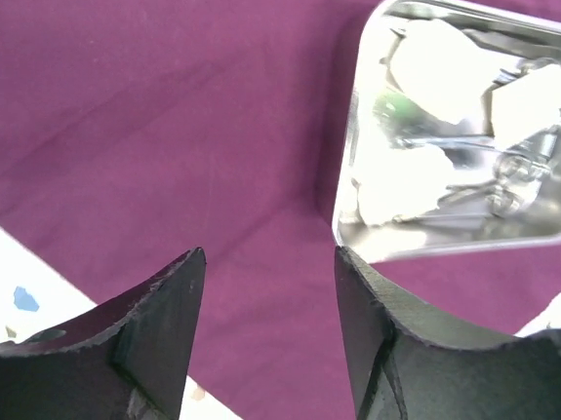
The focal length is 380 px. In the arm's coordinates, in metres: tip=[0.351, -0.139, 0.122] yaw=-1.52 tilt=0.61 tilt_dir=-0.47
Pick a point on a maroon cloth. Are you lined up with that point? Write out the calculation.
Maroon cloth: pixel (160, 93)
Where the gripper would land if lowered straight down: (222, 178)
Gap right in the picture ~ -0.032 m
Gap up in the picture ~ 0.054 m
Picture right, in the arm's axes = (cos(yaw), sin(yaw)) = (cos(-1.52), sin(-1.52)) = (0.051, -0.999)
Picture up, in the arm's axes = (-sin(yaw), cos(yaw)) = (0.999, 0.051)
Move = gap right * picture right + gap up * picture up = -0.032 * (0.051, -0.999) + 0.054 * (0.999, 0.051) = (0.052, 0.035) m
Target = tip + move = (0.351, -0.139) + (0.052, 0.035) = (0.403, -0.104) m
Distance to move = sqrt(0.052**2 + 0.035**2) = 0.063 m
Lined up (within 0.02 m)? 0.063 >= 0.02, so no
